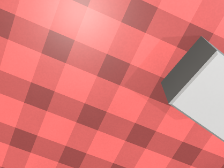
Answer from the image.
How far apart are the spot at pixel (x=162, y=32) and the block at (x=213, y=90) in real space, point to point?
3.0 centimetres.
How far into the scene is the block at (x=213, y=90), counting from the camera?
10.4 centimetres.
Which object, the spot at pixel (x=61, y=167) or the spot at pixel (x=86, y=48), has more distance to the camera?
The spot at pixel (x=61, y=167).
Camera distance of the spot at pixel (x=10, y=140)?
13.8 centimetres.
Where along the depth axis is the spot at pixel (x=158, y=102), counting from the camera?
13.0 centimetres.
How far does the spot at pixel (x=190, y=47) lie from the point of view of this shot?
12.1 centimetres.
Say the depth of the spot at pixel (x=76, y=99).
13.0 centimetres.
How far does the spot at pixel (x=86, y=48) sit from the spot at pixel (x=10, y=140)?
5.7 centimetres.
